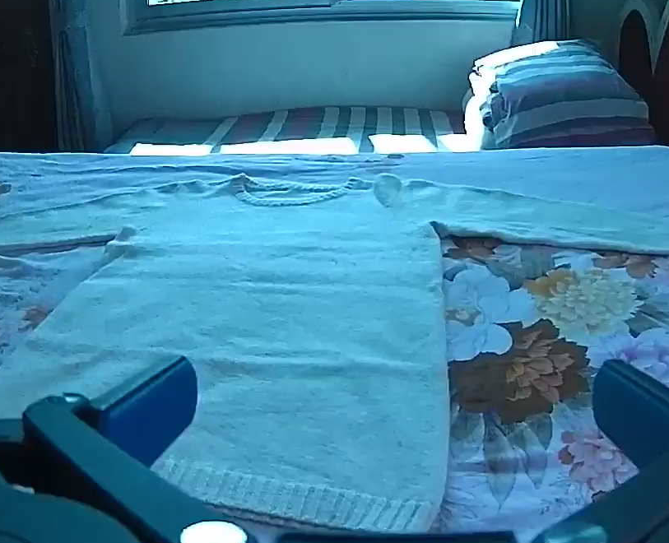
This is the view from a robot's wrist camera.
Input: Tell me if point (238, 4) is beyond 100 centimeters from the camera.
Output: Yep.
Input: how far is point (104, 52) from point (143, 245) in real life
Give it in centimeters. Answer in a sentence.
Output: Measured in 3D, the distance from point (143, 245) to point (104, 52) is 202.3 centimeters.
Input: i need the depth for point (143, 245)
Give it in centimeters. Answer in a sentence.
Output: Seen from the camera, point (143, 245) lies at a depth of 69.8 centimeters.
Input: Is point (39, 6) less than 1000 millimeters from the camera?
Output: Nope.
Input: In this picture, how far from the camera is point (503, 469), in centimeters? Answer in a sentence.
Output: The camera sees point (503, 469) at a depth of 38.7 centimeters.
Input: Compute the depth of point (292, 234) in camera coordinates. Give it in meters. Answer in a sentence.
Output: Looking through the camera, point (292, 234) is about 0.714 meters away.
